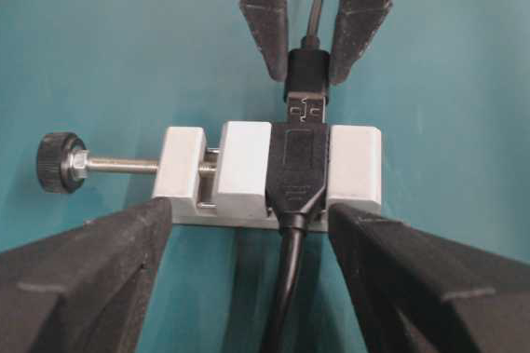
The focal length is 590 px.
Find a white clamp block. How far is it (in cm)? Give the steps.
Location: (183, 148)
Edge pixels: (158, 167), (198, 173)
Size in the image = √((198 − 158)² + (173 − 167)²) = 40 px
Physical size ≈ 1.2 cm
Distance from the camera = focal length × physical size ÷ size in the image = 590 × 1.2 ÷ 40 = 17.7 cm
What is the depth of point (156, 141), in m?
0.204
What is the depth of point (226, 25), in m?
0.230
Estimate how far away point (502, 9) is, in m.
0.222
